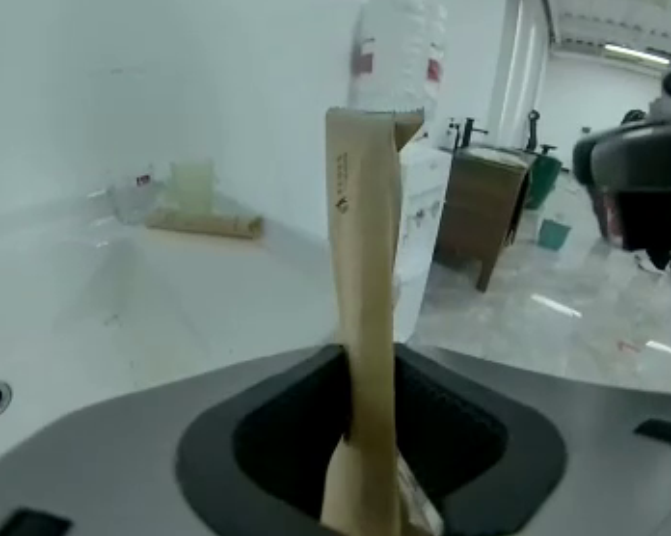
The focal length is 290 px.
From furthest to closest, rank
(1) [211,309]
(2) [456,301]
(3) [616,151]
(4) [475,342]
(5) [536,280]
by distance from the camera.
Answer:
(5) [536,280] → (2) [456,301] → (4) [475,342] → (1) [211,309] → (3) [616,151]

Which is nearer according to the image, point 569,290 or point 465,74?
point 465,74

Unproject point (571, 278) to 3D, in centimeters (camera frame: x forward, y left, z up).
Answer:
(175.4, -169.8, -15.2)

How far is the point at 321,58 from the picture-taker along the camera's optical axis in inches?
26.72

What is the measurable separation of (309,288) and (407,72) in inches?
26.58

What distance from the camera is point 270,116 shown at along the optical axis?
66.5 centimetres

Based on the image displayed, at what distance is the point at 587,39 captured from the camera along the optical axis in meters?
2.701

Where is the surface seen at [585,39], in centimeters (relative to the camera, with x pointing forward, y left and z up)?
(272.9, -402.6, 348.1)

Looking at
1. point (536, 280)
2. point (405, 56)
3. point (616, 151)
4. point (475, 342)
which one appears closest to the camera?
point (616, 151)

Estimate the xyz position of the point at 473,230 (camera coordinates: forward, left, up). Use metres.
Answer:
(1.498, -0.764, 0.190)

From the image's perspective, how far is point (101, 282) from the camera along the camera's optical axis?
0.428 metres

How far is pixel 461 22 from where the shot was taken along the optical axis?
113.2cm

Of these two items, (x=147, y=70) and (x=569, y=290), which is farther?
(x=569, y=290)

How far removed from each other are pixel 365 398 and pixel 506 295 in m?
1.815

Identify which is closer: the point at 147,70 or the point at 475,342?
the point at 147,70

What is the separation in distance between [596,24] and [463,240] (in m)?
4.818

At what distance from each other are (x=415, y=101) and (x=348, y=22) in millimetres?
328

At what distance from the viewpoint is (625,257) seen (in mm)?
1997

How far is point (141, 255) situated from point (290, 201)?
1.642 feet

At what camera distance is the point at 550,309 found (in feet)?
4.921

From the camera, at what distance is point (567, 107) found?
11.445 ft

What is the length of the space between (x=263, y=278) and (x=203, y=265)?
0.094m

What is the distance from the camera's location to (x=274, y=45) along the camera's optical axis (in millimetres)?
568
